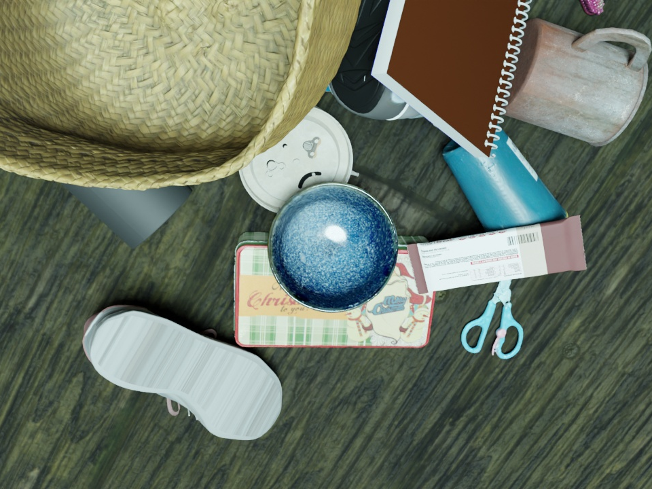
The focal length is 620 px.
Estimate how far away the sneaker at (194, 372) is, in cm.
64.3
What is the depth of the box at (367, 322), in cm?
64.0
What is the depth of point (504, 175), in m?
0.568
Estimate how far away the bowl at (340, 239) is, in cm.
56.8
